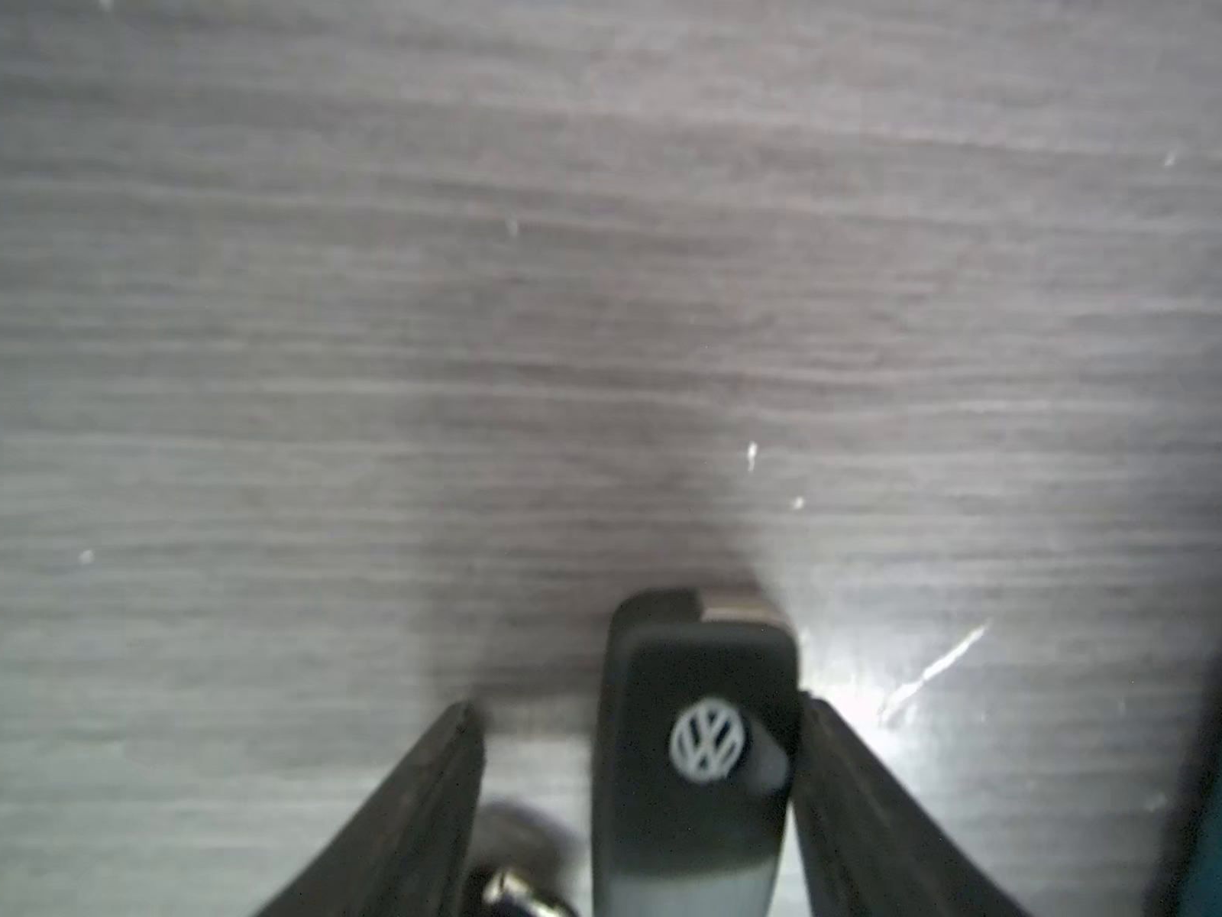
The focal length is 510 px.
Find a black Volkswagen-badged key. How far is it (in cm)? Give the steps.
Position in the image: (699, 695)
Edge pixels: (595, 749), (790, 763)
Span in the image = sqrt((790 - 595)^2 + (763 - 749)^2) = 196 px
Physical span: about 3.1 cm
Distance = focal length * physical span / span in the image = 510 * 3.1 / 196 = 8.1 cm
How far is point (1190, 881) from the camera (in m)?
0.11
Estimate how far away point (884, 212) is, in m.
0.09
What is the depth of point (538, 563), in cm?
9.1
